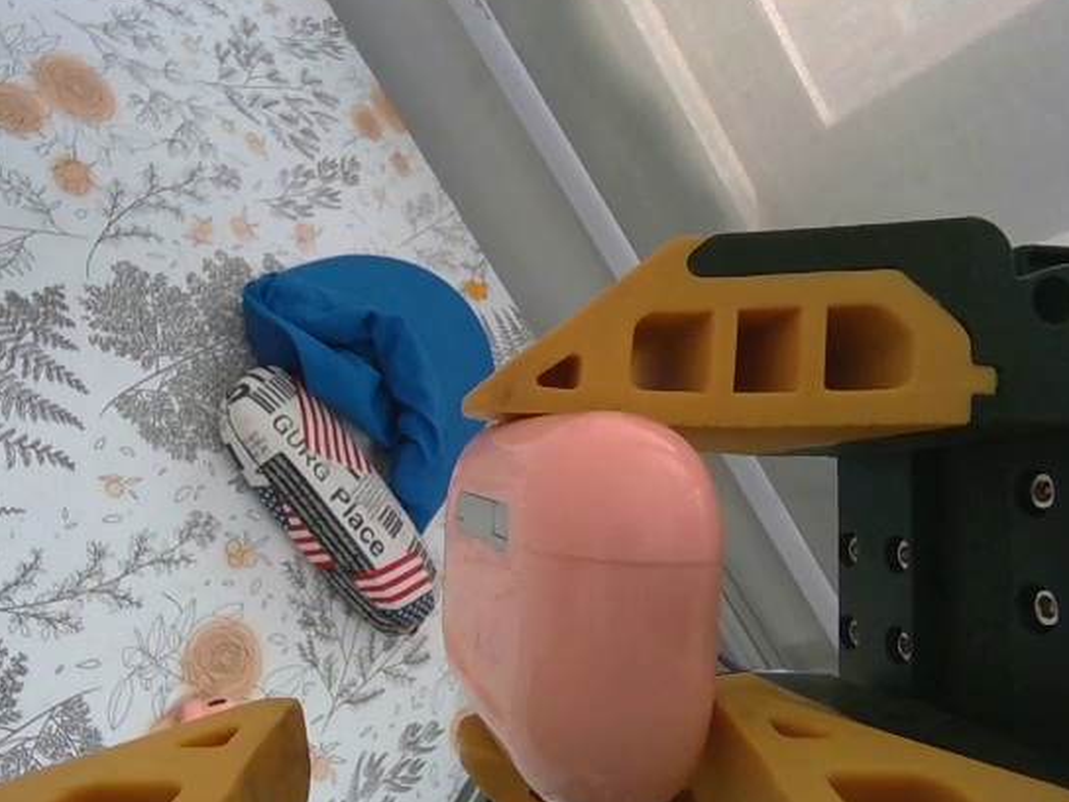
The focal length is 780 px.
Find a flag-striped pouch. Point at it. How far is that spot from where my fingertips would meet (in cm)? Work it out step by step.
Where the fingertips would meet: pixel (502, 732), depth ≈ 9.3 cm
Flag-striped pouch: pixel (329, 494), depth ≈ 38.8 cm
Ahead = object depth - fingertip depth = 38.8 - 9.3 = 29.5 cm
Right of the fingertips ≈ -8.1 cm
Down from the fingertips ≈ -1.0 cm
Distance = √(ahead² + right² + down²) = √(29.5² + (-8.1)² + (-1.0)²) = 30.6 cm
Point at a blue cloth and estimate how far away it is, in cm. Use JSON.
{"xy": [368, 356], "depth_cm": 43.6}
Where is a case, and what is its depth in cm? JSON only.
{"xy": [584, 602], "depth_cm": 7.6}
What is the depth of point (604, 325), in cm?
10.1
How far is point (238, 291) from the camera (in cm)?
43.4
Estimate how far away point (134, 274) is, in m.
0.389
